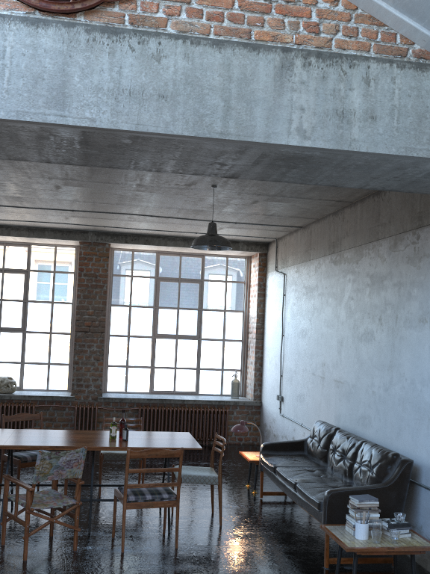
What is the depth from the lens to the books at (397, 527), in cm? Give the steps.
Edge pixels: (382, 528), (410, 527)
Actual size parallel to the image plane: about 25.3 cm
Apparent size = sqrt((410 - 382)^2 + (528 - 527)^2) = 28 px
Focal length: about 660 px
Depth = focal length * actual size / apparent size = 660 * 25.3 / 28 = 596.4 cm
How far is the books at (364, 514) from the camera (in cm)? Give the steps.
Edge pixels: (349, 514), (379, 514)
Actual size parallel to the image plane: about 26.3 cm
Apparent size = 379 - 349 = 30 px
Depth = focal length * actual size / apparent size = 660 * 26.3 / 30 = 578.6 cm
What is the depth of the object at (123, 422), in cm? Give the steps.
Edge pixels: (122, 409), (123, 440)
Actual size parallel to the image plane: about 35.8 cm
Apparent size = sqrt((123 - 122)^2 + (440 - 409)^2) = 31 px
Depth = focal length * actual size / apparent size = 660 * 35.8 / 31 = 762.2 cm
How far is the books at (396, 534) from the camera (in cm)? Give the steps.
Edge pixels: (382, 534), (411, 534)
Actual size parallel to the image plane: about 24.9 cm
Apparent size = 411 - 382 = 29 px
Depth = focal length * actual size / apparent size = 660 * 24.9 / 29 = 566.7 cm
